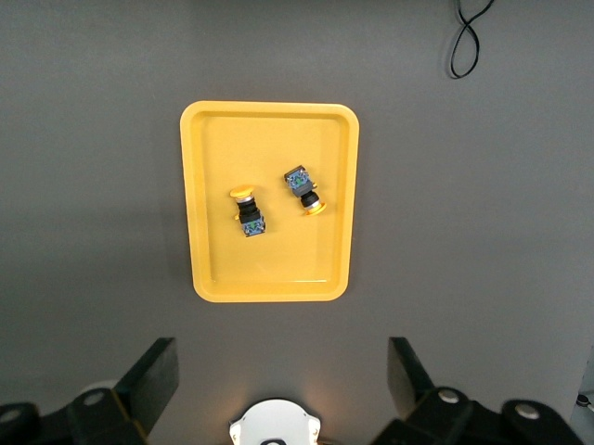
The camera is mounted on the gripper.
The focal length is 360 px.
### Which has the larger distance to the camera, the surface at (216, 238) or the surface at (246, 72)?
surface at (216, 238)

